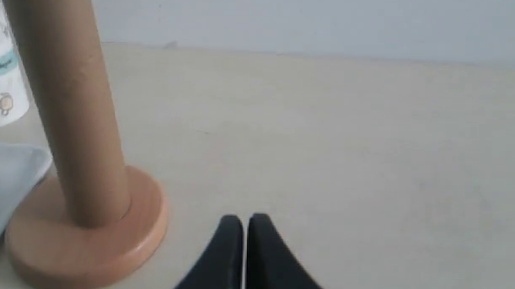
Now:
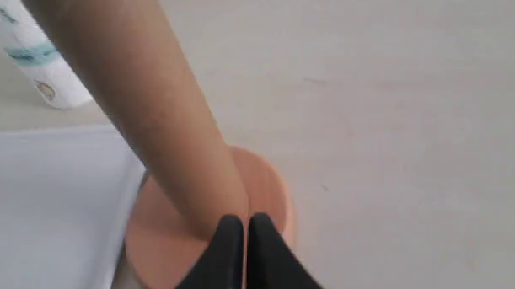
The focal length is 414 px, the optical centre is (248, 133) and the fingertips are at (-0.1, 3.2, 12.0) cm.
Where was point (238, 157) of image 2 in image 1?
[131, 172]
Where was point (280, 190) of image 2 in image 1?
[158, 204]
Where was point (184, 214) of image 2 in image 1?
[70, 199]
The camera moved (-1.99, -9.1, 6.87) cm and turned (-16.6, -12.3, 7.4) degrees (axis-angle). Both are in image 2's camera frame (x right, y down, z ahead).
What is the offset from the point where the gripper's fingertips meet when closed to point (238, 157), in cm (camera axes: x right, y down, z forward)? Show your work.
In image 1: (131, 172)
Lens distortion: small
With the camera's turn undone = (131, 172) rotated by (16.6, 12.3, -7.4) degrees = (221, 60)
Disparity in y = 60 − 157 = -97 px
Pixels from centre = 60 − 133 = -73 px
Depth = (focal length × move down − pixels from centre × move ahead) ÷ disparity = (414 × (-9.1) − (-73) × 6.87) ÷ (-97) = (-3767.4 − (-501.51)) ÷ (-97) = -3265.89 ÷ (-97) = 33.7 cm
Right of the camera = (x − centre x) × depth ÷ focal length = (238 − 248) × 33.7 ÷ 414 = -0.8 cm
Down from the camera = (y − centre y) × depth ÷ focal length = (157 − 133) × 33.7 ÷ 414 = 2.0 cm
From the fingertips = (right, down, depth) − fingertips = (-0.8, 2.0, 33.7) − (-0.1, 3.2, 12.0) = (-0.7, -1.2, 21.7) cm
Between the fingers? no
